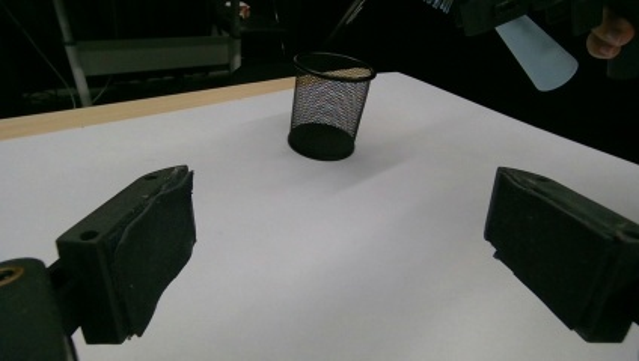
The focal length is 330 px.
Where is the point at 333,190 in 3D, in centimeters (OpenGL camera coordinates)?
(1.5, -1.0, -33.5)

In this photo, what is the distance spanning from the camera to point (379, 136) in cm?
45.0

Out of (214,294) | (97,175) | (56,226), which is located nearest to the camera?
(214,294)

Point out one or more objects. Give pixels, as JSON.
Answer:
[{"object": "mesh cup", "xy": [329, 106]}]

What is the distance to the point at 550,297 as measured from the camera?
7.6cm

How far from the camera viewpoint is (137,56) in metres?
1.509

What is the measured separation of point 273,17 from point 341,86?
2.118 meters

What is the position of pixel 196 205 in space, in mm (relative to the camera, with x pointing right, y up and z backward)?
(-108, -22, -289)

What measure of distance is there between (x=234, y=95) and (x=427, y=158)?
0.329 meters

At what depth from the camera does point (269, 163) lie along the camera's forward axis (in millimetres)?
360

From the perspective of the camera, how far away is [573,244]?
7.0cm

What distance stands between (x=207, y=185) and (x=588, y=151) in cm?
57.4

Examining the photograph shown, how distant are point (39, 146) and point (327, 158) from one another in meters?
0.294

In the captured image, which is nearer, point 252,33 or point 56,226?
point 56,226

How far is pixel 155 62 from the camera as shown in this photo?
5.180ft

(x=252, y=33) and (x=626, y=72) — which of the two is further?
(x=252, y=33)

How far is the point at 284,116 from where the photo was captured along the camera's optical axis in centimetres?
45.7

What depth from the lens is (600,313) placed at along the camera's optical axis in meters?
0.066
